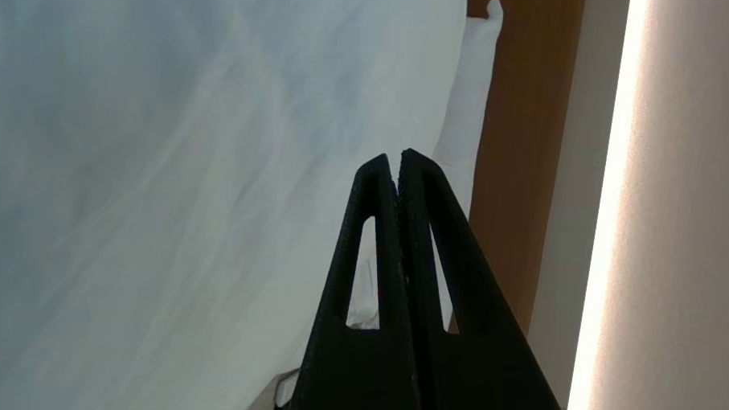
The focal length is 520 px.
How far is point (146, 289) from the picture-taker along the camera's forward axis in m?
0.14

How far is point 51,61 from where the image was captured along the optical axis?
11.1cm

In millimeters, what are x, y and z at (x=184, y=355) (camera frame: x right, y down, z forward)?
(-61, 51, 179)

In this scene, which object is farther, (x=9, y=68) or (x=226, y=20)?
(x=226, y=20)

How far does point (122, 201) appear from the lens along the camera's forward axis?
0.13 metres

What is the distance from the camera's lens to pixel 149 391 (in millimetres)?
167

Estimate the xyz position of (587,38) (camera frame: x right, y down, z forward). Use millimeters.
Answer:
(486, -363, 1146)

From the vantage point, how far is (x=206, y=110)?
0.15 meters

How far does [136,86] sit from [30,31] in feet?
0.09

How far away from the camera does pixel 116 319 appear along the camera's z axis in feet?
0.45

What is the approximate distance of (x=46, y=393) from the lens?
123 mm

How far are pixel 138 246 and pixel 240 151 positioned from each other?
0.04 meters

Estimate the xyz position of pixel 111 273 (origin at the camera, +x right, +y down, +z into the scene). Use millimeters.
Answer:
(-64, 17, 131)

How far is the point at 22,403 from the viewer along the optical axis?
11.8 centimetres

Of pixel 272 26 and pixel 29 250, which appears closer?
pixel 29 250

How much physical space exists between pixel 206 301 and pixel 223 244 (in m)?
0.02

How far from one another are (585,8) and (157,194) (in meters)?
1.25

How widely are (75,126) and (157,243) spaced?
1.55 inches

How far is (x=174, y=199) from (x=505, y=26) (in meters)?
1.20

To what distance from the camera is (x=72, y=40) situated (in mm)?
115
